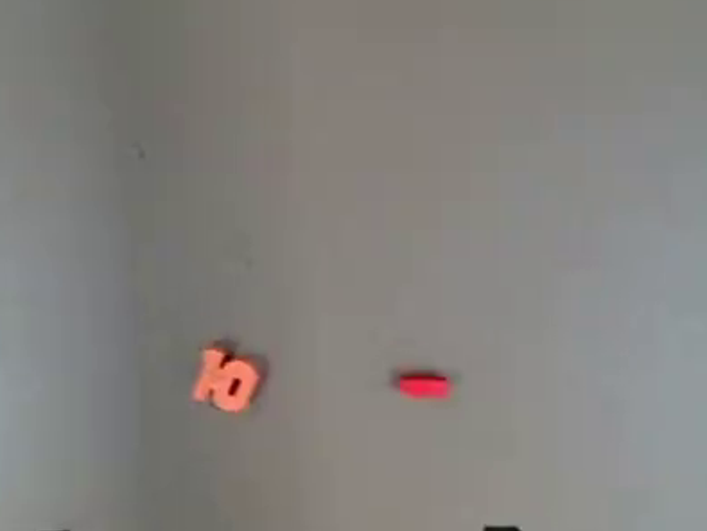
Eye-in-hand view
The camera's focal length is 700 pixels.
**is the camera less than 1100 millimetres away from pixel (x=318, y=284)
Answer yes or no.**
Yes

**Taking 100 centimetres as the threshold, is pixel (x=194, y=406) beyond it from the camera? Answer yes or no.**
No

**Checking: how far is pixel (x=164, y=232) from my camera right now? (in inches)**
~18.0 inches

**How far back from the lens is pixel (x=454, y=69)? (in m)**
~0.435 metres

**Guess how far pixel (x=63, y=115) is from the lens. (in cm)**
~44.7 centimetres

